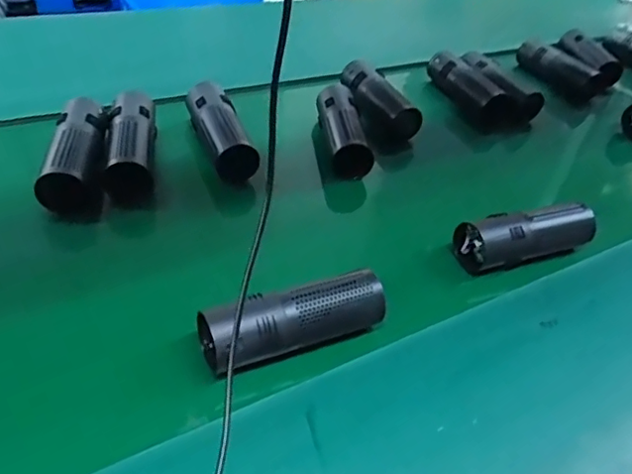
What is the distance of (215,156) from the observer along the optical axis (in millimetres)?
688

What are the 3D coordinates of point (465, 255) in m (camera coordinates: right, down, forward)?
(0.172, 0.021, 0.656)

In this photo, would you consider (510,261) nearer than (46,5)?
Yes

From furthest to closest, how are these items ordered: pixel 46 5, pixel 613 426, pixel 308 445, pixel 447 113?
pixel 46 5 → pixel 447 113 → pixel 613 426 → pixel 308 445

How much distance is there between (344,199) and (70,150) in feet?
1.125

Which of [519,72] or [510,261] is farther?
[519,72]

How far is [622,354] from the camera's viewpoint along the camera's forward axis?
0.537 metres

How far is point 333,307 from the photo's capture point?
1.671 feet

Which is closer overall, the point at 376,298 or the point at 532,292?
the point at 376,298

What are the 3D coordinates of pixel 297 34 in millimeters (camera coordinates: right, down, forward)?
(-78, -867, 2437)

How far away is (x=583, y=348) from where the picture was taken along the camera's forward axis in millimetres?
538

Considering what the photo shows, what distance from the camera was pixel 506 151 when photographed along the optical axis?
3.311ft

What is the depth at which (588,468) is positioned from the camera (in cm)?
45.2

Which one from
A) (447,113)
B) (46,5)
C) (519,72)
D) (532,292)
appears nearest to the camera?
(532,292)

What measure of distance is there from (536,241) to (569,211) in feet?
0.221

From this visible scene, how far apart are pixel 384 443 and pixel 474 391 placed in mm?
99

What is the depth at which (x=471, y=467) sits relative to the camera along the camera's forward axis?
442 millimetres

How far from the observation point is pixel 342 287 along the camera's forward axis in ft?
1.702

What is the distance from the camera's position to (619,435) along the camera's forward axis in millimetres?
482

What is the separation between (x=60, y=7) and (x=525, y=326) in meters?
1.682

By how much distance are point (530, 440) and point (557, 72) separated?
843 mm

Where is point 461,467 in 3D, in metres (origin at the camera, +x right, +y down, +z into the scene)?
(0.112, 0.178, 0.441)

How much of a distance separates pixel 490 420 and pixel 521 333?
0.109 meters
